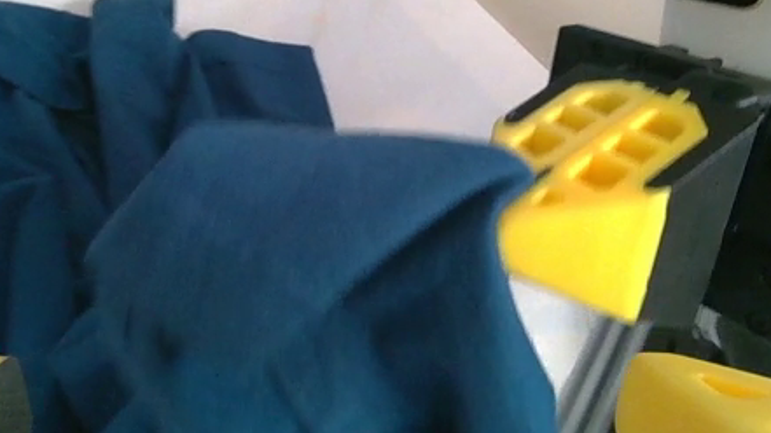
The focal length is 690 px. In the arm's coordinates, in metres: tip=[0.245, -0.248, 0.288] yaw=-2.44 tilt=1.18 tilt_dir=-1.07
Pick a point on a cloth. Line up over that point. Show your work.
Cloth: at (252, 309)
Where the gripper would land: below the picture
Error right in the picture ≈ 0.005 m
Error up in the picture ≈ 0.030 m
Picture right, in the arm's axes = (cos(yaw), sin(yaw)) = (cos(-2.44), sin(-2.44)) = (-0.764, -0.645)
Picture up, in the arm's axes = (-sin(yaw), cos(yaw)) = (0.645, -0.764)
Move = error right × picture right + error up × picture up = 0.005 × (-0.764, -0.645) + 0.030 × (0.645, -0.764) = (0.016, -0.026) m
Goal = tip + move = (0.245, -0.248) + (0.016, -0.026) = (0.261, -0.274) m
Length of the move = √(0.016² + (-0.026)²) = 0.031 m
Lined up before moving (within 0.02 m)? 0.031 ≥ 0.02, so no
